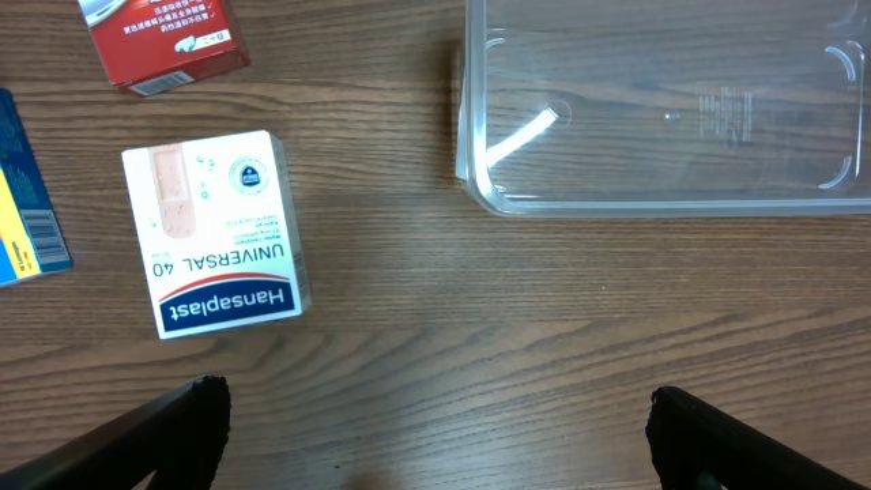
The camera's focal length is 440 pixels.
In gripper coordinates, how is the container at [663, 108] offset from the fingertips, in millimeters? 157 mm right / 24 mm up / 246 mm forward.
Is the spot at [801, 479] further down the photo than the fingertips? Yes.
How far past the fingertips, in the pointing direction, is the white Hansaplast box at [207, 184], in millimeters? 164 mm.
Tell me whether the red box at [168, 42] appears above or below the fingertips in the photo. Above.
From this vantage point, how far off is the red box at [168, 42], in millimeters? 243 mm.
